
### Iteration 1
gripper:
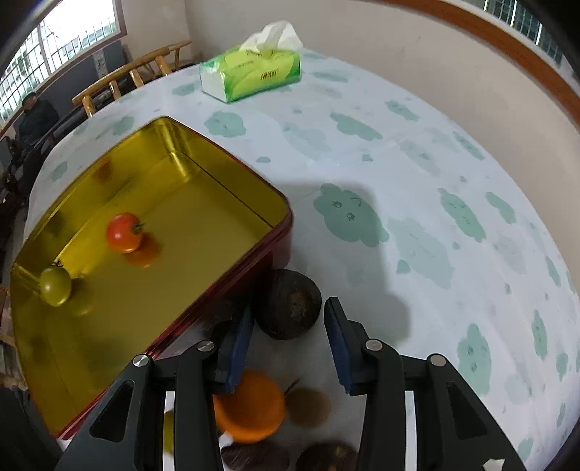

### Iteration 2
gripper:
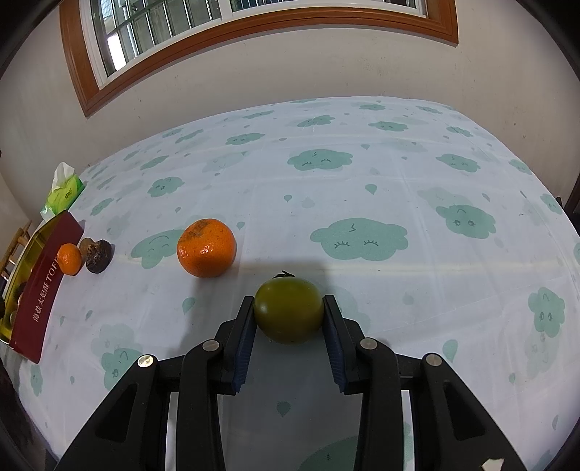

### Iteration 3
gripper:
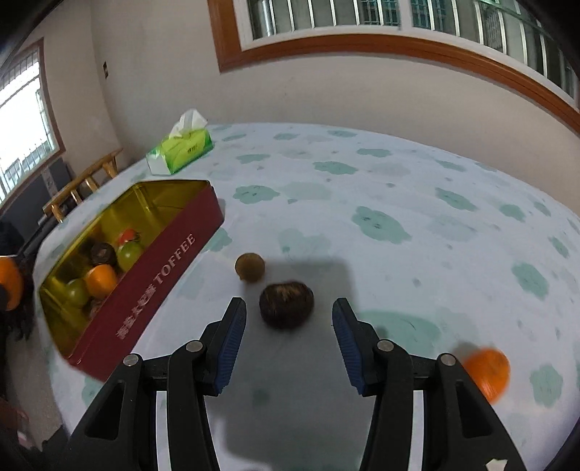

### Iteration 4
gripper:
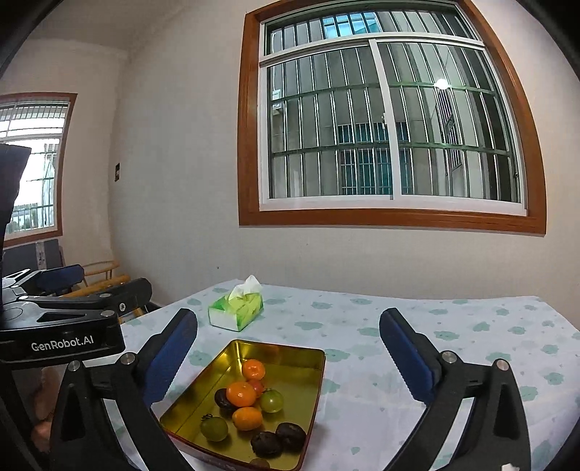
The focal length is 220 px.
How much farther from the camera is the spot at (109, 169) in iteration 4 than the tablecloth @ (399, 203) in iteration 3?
174cm
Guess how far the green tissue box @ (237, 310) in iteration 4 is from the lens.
51cm
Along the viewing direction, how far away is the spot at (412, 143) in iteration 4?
89cm
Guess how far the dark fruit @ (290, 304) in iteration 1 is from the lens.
11cm
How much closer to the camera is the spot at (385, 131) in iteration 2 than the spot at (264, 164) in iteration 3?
8cm
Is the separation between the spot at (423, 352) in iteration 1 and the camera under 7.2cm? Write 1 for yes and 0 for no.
0
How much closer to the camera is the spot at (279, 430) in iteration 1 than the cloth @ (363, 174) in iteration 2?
11cm
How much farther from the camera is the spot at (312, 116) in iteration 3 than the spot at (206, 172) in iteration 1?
52cm
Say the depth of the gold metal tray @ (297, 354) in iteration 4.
36cm
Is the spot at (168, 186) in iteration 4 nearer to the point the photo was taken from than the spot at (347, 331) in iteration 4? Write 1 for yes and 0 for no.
0
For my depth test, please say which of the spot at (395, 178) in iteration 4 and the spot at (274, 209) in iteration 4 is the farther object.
the spot at (274, 209) in iteration 4
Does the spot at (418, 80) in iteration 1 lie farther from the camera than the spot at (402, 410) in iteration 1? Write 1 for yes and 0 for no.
1
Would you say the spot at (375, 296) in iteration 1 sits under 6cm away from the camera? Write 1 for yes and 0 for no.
0
